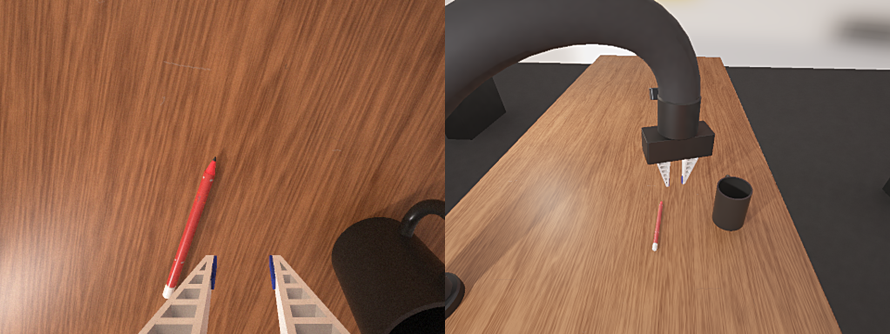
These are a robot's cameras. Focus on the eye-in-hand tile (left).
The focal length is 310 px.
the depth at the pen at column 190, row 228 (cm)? 24.4 cm.
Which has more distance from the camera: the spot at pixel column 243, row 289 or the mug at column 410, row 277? The spot at pixel column 243, row 289.
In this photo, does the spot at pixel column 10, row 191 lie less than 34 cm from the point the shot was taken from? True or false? True.
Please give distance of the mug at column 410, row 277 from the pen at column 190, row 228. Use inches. 6.0 in.
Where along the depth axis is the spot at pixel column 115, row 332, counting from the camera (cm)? 29.5 cm.
